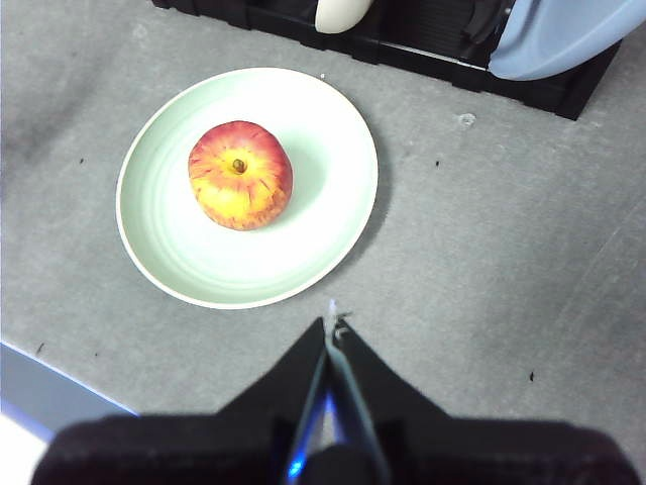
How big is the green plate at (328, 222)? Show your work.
Actual span ≈ 19.9 cm
Edges: (126, 249), (367, 128)
Span in pixels = √((367 - 126)² + (249 - 128)²) = 270 px
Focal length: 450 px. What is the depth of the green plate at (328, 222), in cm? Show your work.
Distance = focal length · actual span / span in pixels = 450 · 19.9 / 270 = 33.2 cm
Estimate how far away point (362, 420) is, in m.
0.083
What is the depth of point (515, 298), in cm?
31.0
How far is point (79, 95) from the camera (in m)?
0.419
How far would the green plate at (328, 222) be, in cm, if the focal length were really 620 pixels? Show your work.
Distance = focal length · actual span / span in pixels = 620 · 19.9 / 270 = 45.7 cm
